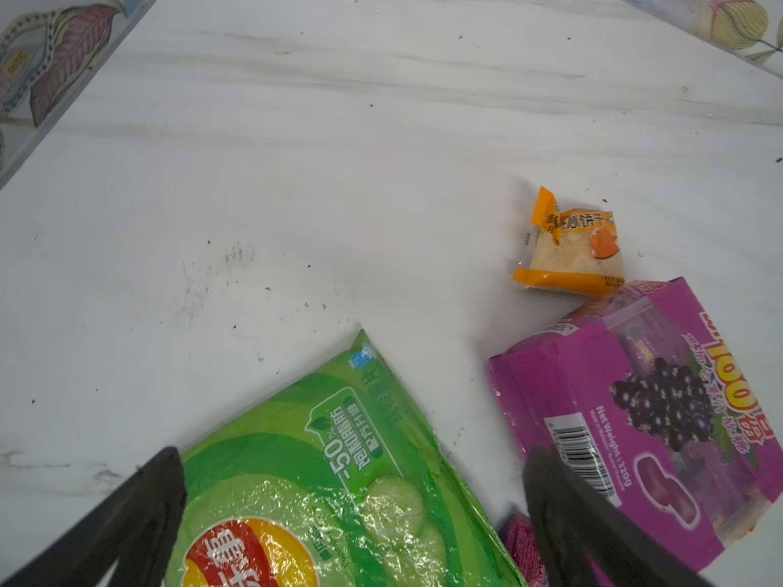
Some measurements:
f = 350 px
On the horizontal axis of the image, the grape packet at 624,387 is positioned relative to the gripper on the right.
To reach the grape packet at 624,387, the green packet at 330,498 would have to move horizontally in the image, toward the right.
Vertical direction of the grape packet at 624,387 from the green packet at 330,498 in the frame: up
